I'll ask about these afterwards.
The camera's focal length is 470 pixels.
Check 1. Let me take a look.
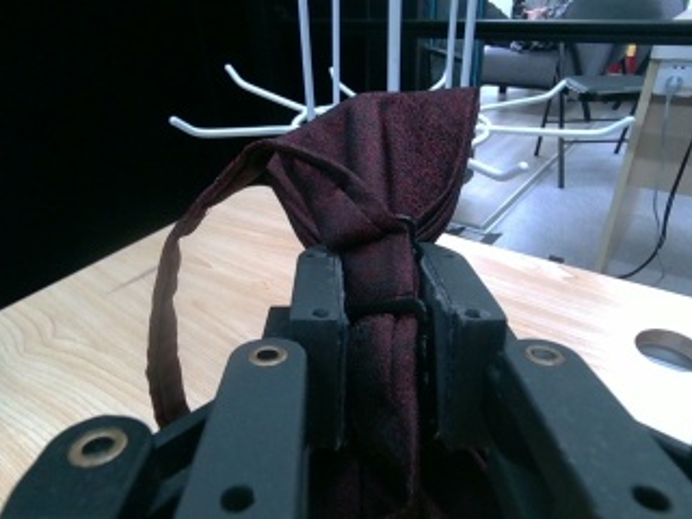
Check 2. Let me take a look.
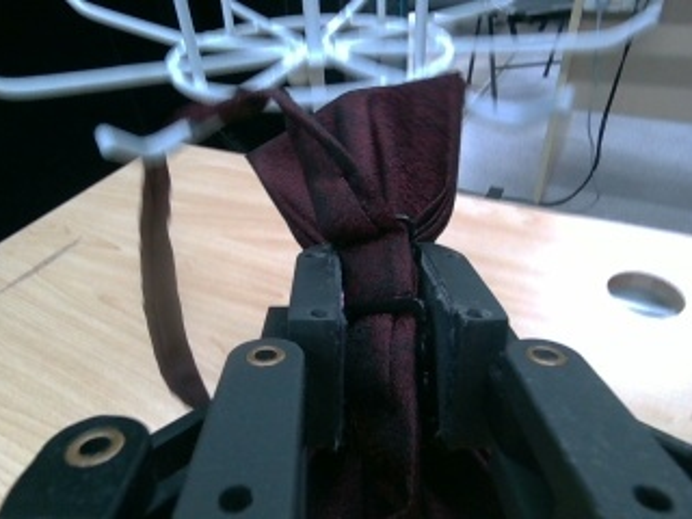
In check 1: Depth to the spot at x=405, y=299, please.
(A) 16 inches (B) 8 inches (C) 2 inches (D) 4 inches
(D) 4 inches
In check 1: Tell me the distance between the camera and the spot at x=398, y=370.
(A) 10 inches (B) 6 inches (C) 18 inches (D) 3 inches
(D) 3 inches
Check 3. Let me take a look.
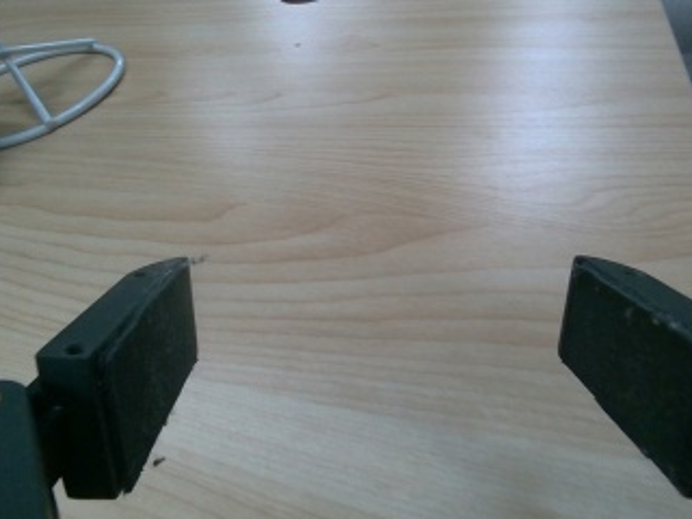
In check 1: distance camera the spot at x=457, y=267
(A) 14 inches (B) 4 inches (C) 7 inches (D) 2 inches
(B) 4 inches
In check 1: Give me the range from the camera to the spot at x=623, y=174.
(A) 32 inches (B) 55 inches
(B) 55 inches
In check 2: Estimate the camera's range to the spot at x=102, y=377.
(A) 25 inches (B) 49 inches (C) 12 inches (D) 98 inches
(C) 12 inches
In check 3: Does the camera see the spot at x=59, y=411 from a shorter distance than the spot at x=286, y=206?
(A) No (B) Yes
(B) Yes
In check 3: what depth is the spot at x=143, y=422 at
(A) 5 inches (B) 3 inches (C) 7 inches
(B) 3 inches
